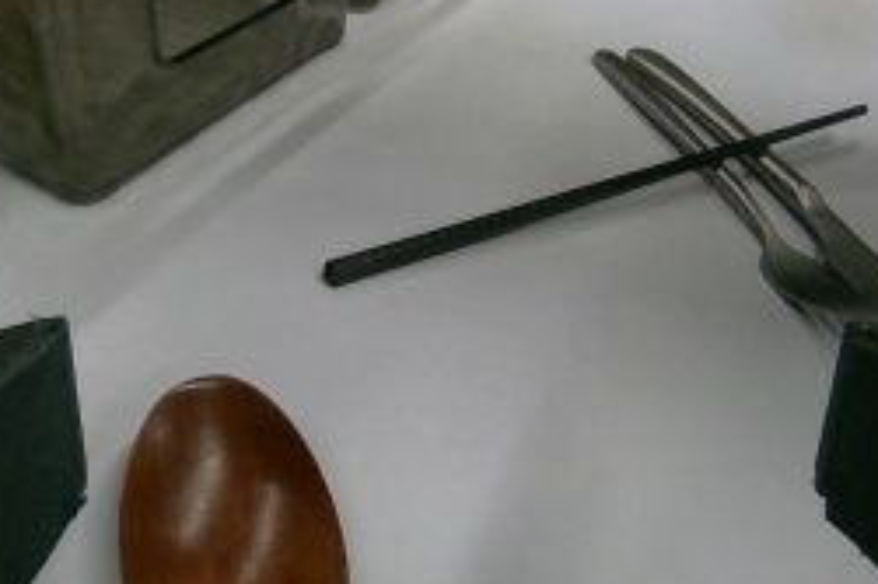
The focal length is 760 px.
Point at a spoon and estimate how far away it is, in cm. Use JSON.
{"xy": [229, 522], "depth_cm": 14.9}
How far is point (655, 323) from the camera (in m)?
0.222
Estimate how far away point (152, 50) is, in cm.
21.7
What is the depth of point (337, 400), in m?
0.188
